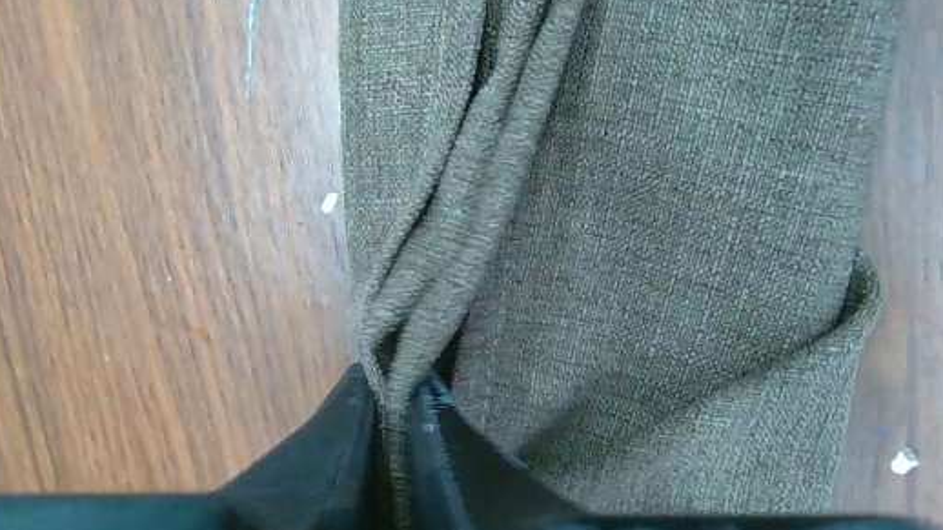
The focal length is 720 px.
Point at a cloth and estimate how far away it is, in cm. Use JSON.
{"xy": [619, 48], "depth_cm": 13.9}
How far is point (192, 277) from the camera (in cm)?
19.0
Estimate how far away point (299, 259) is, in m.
0.18
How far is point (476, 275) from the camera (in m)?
0.14
